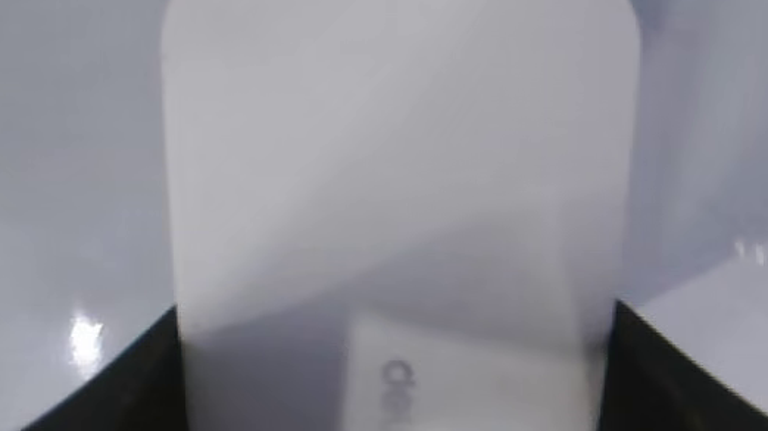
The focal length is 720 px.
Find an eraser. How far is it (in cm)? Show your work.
Location: (397, 131)
Edge pixels: (172, 251), (620, 251)
Size in the image = 620 − 172 = 448 px
True size ≈ 6.0 cm
Distance = focal length × true size / size in the image = 720 × 6.0 / 448 = 9.6 cm
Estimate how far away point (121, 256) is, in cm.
14.0
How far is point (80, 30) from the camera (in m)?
0.124
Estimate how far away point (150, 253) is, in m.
0.139
